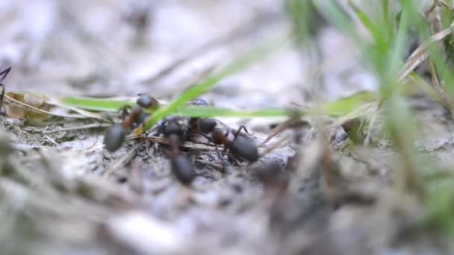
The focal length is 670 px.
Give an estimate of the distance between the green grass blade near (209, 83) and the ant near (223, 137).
Approx. 0.3in
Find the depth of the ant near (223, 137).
Approx. 3.0in
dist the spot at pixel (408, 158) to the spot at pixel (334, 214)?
Approx. 0.3in
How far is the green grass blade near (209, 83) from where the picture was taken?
Approx. 2.8in
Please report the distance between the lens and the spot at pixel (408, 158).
Approx. 2.3in
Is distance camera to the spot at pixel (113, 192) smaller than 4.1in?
Yes
